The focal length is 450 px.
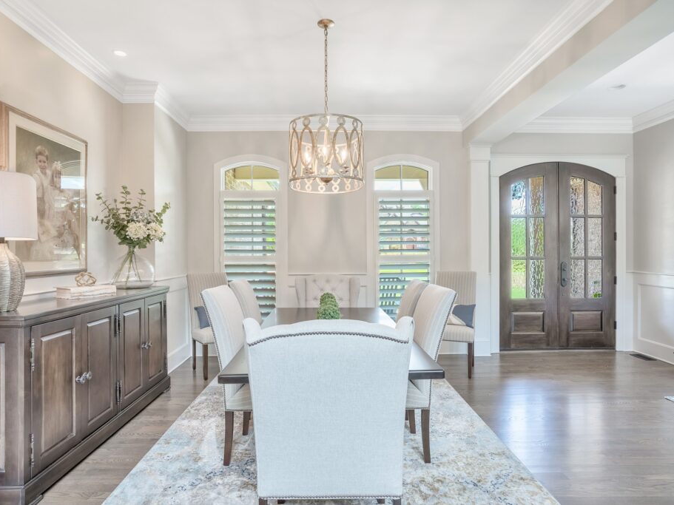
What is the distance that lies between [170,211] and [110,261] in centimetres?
88

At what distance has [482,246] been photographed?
5.28m

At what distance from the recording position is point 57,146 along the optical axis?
322 centimetres

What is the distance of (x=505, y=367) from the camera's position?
4.72 meters

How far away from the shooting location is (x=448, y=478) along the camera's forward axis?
242cm

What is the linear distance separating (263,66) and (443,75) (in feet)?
5.18

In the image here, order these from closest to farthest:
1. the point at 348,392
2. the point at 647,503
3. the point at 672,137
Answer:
the point at 348,392
the point at 647,503
the point at 672,137

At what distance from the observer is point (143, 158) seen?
4257mm

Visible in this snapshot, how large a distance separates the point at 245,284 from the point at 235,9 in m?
2.03

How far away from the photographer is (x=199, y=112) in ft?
16.6

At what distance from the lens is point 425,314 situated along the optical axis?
276cm

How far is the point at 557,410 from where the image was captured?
347cm

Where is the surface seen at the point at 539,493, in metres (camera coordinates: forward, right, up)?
(2.26, 1.01, -1.21)

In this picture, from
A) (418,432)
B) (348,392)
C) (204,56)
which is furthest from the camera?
(204,56)

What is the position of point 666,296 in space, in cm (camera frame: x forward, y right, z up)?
(495, 362, -48)

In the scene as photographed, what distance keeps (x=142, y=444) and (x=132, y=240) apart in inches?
62.4

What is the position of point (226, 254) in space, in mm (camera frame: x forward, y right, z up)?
(5333, -1312, -27)

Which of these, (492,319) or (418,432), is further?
(492,319)

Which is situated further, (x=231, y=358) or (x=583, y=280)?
(x=583, y=280)

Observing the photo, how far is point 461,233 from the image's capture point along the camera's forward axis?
5.41 meters

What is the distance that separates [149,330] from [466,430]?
2.48 m

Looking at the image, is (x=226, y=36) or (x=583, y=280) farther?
(x=583, y=280)

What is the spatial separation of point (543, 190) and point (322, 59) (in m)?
3.27
